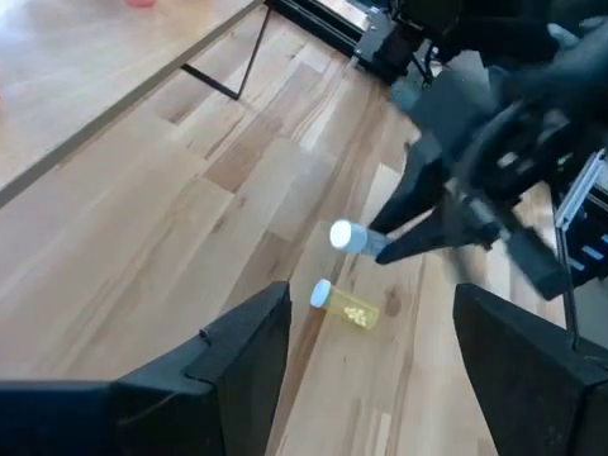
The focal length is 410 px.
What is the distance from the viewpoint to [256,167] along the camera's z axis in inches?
18.20

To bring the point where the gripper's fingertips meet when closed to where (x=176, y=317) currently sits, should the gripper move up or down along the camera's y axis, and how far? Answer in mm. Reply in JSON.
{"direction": "down", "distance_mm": 52}

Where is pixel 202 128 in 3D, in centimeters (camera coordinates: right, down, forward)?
(-11.1, -10.9, 46.3)

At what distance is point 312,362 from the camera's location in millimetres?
360

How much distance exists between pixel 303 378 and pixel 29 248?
236 mm

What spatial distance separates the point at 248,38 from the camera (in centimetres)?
59.2

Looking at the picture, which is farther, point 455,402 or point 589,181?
point 589,181

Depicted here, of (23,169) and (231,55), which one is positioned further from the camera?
(231,55)

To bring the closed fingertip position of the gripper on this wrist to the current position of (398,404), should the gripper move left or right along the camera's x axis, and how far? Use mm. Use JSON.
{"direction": "right", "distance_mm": 66}

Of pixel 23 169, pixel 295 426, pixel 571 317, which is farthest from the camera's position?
pixel 571 317

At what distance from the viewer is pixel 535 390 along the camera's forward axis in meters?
0.067

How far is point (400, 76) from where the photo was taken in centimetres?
66.3

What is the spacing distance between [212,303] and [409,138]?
0.401 meters

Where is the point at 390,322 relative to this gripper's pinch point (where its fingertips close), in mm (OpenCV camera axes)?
(69, 77, 306)

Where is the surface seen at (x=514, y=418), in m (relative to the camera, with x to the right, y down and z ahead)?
(0.040, 0.036, 0.073)

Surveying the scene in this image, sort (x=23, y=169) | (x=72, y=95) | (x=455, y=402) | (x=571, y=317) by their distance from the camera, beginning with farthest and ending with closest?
(x=571, y=317) → (x=455, y=402) → (x=72, y=95) → (x=23, y=169)

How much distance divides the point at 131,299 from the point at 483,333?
307mm

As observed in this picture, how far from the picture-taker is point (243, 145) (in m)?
0.473

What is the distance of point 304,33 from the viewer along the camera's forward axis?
66.0 centimetres

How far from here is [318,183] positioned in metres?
0.485

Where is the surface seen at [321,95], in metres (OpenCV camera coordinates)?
(0.025, -0.188, 0.584)

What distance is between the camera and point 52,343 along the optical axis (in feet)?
0.984

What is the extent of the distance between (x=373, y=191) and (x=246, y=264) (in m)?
0.202

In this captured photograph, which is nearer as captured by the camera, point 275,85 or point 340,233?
point 340,233

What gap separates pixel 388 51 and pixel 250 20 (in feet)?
0.719

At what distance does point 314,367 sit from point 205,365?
312mm

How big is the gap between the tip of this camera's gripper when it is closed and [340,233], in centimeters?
15.8
